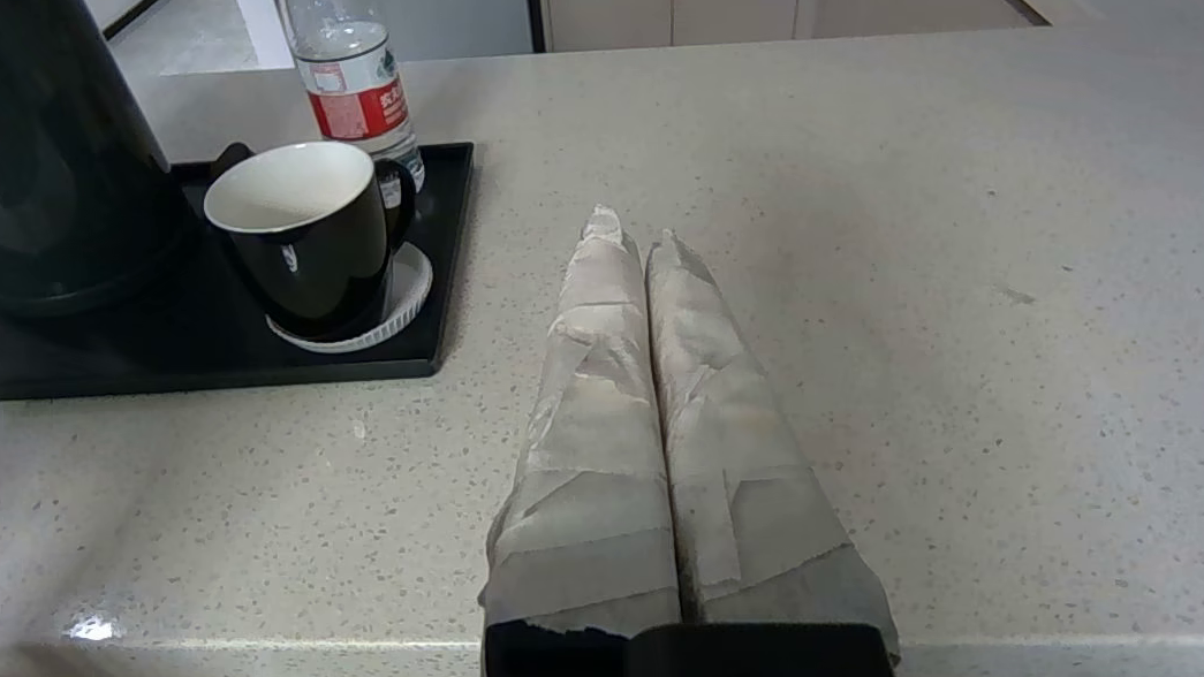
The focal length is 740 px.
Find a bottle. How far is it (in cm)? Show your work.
Pixel: (337, 31)
Edge pixels: (294, 56), (387, 32)
Size in the image = √((387 - 294)² + (56 - 32)²) = 96 px
True size ≈ 6.3 cm
Distance from the camera = focal length × true size / size in the image = 740 × 6.3 / 96 = 48.6 cm
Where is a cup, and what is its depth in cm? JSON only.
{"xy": [311, 230], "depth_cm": 37.8}
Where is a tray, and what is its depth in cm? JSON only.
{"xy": [183, 340], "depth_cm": 45.4}
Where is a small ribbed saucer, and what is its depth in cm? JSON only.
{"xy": [408, 265], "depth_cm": 47.5}
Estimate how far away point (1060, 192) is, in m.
0.52
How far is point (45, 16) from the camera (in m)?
0.40
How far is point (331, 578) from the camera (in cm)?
34.0
